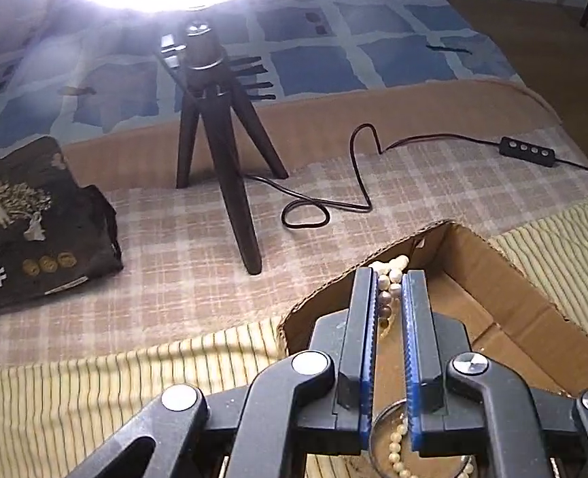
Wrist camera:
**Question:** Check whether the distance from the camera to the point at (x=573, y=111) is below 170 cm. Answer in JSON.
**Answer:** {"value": true}

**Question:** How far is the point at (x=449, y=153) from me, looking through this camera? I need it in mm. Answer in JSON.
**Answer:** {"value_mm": 437}

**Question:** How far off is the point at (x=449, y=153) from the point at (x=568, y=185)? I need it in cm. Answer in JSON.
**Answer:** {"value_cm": 15.0}

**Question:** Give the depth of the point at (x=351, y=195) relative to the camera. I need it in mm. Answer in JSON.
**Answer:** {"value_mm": 407}

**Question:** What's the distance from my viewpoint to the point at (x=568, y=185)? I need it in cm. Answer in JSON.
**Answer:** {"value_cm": 40.5}

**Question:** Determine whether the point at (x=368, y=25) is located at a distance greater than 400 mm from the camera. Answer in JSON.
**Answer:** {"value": true}

